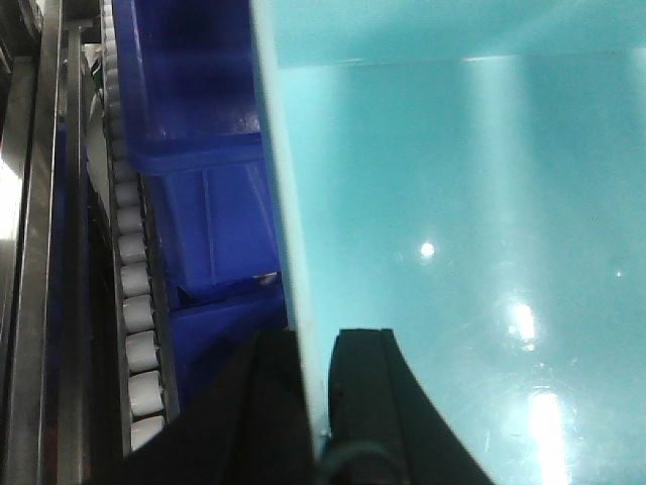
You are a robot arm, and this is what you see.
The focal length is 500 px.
Roughly how far is the blue bin at (454, 253) from the roller track at (136, 303) in the actual scene? Use centimetres.

Looks like 31.5 cm.

Find the difference in distance from the camera, the spot at pixel (185, 227) versus the spot at pixel (488, 16). Use centimetres.

The gap is 16.7 cm.

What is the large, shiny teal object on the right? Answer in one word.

Container

Say the depth of the spot at pixel (337, 433). Use centimetres.

7.9 cm, roughly.

The roller track at (136, 303) is how far from the camera? Use centimetres.

Roughly 43.7 cm from the viewpoint.

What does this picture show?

It shows a close view over the edge of a glossy teal container, with dark blue bins and a line of white rollers beside it.

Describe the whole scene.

A shiny teal container fills the right side of the view, with its rim running down the middle. To the left are dark blue plastic bins, a strip of pale rollers and some metal rails. Dark shapes reach in from the bottom edge.

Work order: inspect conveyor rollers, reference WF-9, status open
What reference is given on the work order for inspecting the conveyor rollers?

The reference is WF-9.

